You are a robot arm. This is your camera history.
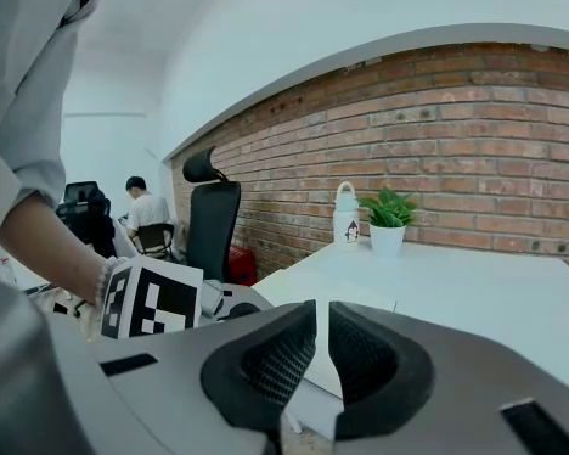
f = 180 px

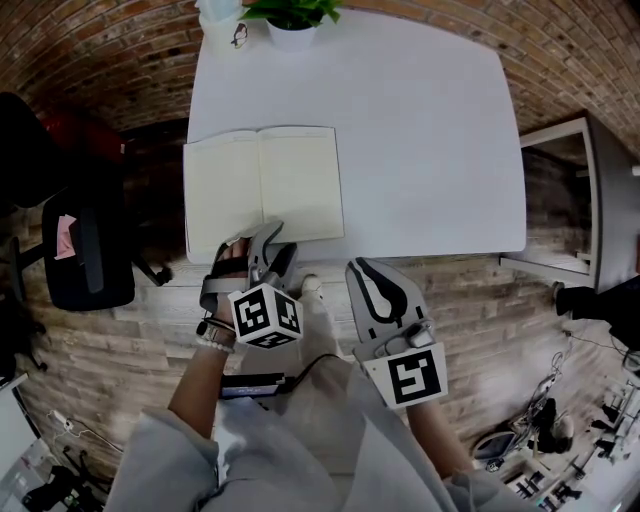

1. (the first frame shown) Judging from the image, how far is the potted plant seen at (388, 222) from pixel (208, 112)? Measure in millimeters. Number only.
1381
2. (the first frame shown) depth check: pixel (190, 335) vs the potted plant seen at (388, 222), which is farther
potted plant seen at (388, 222)
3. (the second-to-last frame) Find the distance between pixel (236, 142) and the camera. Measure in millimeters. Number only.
1220
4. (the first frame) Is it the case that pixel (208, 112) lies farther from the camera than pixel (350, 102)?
Yes.
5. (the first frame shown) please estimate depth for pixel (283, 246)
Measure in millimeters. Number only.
1077
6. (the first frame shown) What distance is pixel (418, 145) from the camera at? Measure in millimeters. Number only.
475
